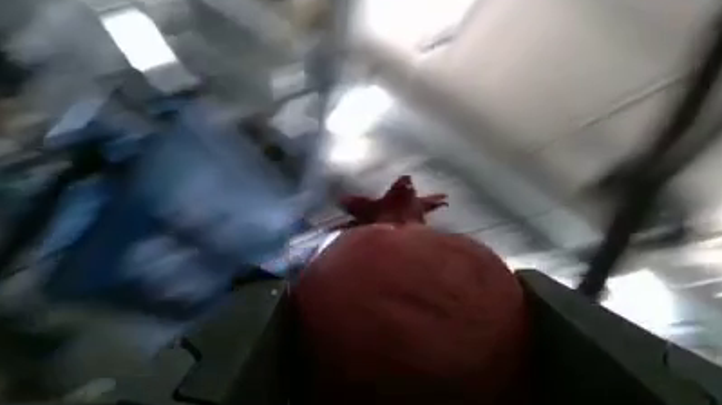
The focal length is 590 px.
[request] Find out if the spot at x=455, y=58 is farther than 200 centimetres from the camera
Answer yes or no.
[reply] yes
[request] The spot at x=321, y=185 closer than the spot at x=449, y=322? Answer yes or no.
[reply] no
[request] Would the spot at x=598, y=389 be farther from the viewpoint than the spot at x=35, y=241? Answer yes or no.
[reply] no
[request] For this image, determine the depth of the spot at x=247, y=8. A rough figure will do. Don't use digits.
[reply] four hundred thirteen centimetres
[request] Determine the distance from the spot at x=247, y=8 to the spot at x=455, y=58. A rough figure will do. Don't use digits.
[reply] one hundred sixty centimetres
